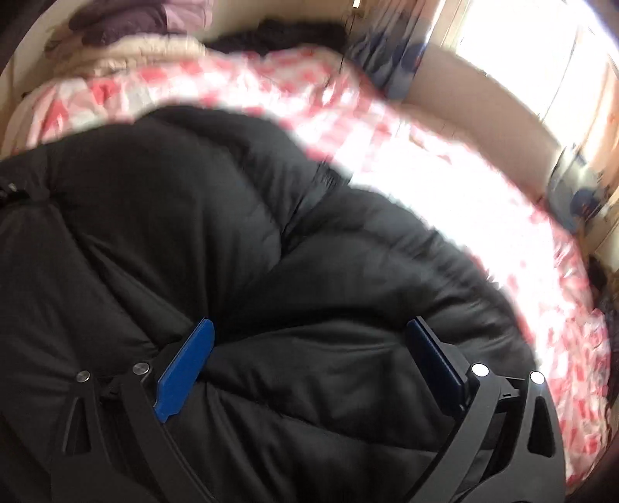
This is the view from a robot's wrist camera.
the point at (x=312, y=111) depth beyond the point at (x=215, y=89) - 221 mm
farther target (the point at (x=471, y=237), the point at (x=409, y=146)) - the point at (x=409, y=146)
viewer distance to the point at (x=430, y=69) - 706 mm
distant one of the point at (x=424, y=209), the point at (x=433, y=148) - the point at (x=433, y=148)
the point at (x=430, y=69)–the point at (x=215, y=89) distance - 934 mm
